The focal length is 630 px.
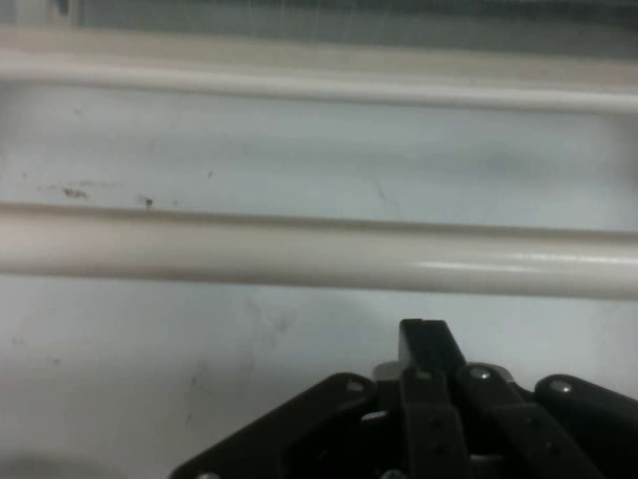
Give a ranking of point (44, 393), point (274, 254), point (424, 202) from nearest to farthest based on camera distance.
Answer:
1. point (274, 254)
2. point (44, 393)
3. point (424, 202)

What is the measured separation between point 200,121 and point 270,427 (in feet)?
0.776

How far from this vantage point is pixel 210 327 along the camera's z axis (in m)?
0.268

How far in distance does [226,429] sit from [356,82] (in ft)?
0.483

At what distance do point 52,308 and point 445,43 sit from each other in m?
0.259

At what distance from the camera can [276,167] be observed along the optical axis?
31.3 centimetres

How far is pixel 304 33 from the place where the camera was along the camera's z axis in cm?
37.3

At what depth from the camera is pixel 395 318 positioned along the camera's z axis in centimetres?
27.5

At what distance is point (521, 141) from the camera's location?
0.331m

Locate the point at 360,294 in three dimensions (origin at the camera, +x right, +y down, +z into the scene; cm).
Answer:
(1.8, 2.4, 28.0)

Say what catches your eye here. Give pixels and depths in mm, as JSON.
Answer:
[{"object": "cream handle bar", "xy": [319, 250], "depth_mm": 162}]

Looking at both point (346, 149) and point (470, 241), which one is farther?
point (346, 149)

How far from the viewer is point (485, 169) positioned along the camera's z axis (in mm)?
320

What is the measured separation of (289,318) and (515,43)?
22.4 cm

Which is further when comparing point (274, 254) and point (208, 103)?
point (208, 103)

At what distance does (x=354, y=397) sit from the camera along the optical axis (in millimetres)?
126

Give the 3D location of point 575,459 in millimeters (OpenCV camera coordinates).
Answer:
(40, 34, 99)

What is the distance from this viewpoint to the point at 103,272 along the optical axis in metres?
0.159
